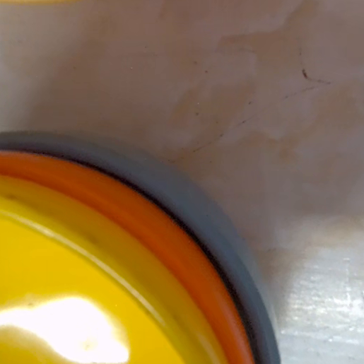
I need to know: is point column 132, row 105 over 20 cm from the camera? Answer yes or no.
no

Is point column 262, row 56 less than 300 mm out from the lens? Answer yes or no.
yes

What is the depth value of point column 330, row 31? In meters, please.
0.127 m

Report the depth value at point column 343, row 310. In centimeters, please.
14.4 cm

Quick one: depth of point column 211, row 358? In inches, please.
3.2 in

